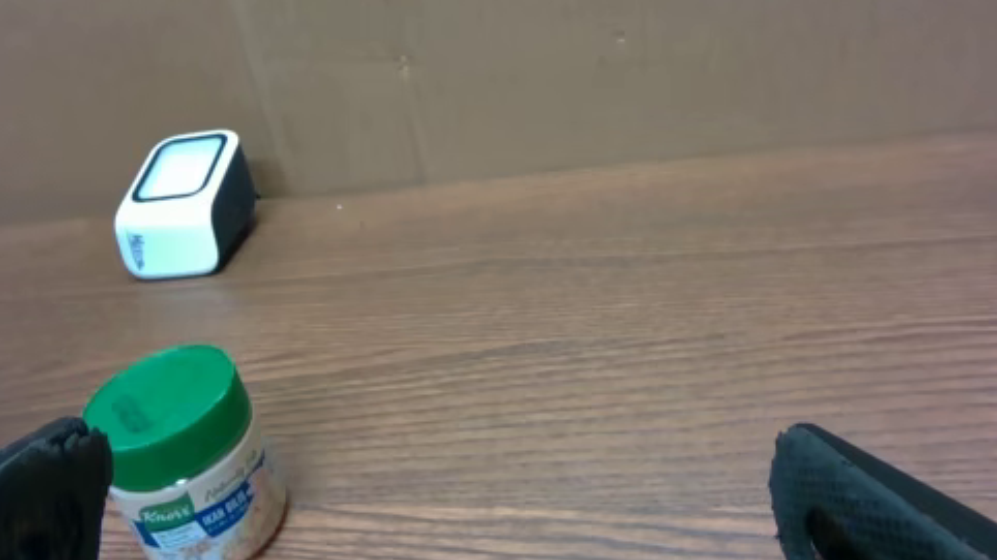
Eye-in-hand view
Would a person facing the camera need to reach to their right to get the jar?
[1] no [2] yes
2
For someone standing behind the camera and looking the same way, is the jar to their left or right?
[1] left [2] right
1
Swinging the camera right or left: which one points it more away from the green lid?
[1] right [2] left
1
